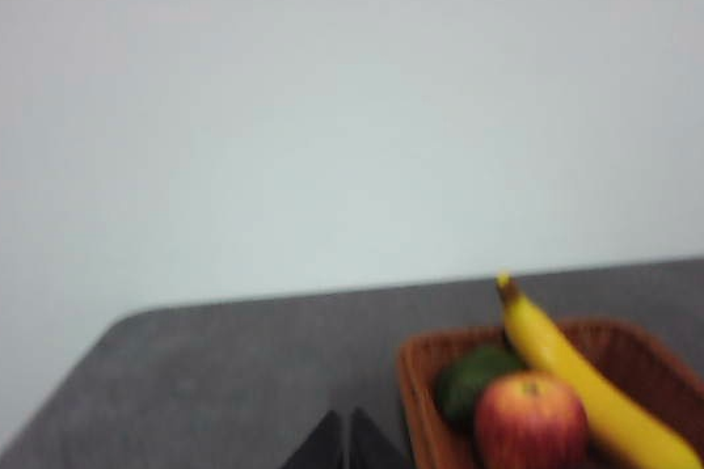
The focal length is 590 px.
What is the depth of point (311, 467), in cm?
9.6
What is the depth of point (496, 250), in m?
0.764
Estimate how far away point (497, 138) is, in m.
0.702
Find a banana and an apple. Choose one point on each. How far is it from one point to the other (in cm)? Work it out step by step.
Banana: at (639, 442), depth ≈ 36.0 cm
Apple: at (530, 421), depth ≈ 35.2 cm
Gap across the image ≈ 6.9 cm
Depth gap = 36.0 - 35.2 = 0.8 cm
Distance = √(gap across the image² + depth gap²) = √(6.9² + 0.8²) = 6.9 cm
